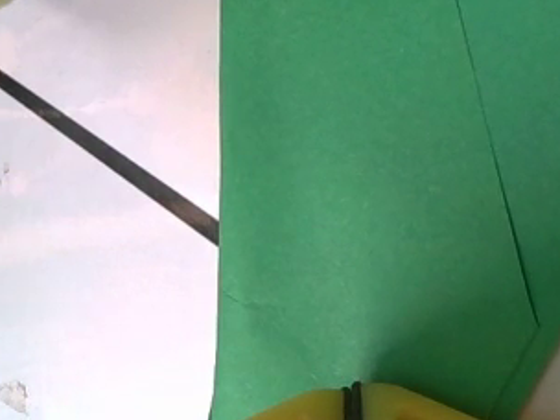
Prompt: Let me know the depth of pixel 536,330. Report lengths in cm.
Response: 7.7

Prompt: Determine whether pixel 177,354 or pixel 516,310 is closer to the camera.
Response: pixel 516,310

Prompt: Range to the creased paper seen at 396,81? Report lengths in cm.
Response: 8.6

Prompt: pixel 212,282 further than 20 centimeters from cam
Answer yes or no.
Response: No.

